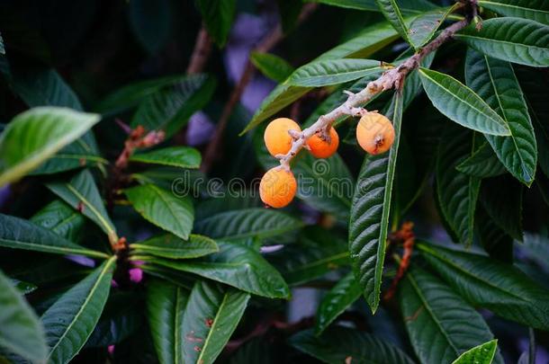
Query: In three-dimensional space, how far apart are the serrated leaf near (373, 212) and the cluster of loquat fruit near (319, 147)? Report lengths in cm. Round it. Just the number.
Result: 9
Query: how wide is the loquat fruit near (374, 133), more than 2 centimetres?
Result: yes
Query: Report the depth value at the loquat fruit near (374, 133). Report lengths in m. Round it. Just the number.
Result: 0.76
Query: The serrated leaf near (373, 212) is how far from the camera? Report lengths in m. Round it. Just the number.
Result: 0.85
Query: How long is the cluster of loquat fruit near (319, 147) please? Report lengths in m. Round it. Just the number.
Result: 0.12
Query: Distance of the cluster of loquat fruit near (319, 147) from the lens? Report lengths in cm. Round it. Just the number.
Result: 80
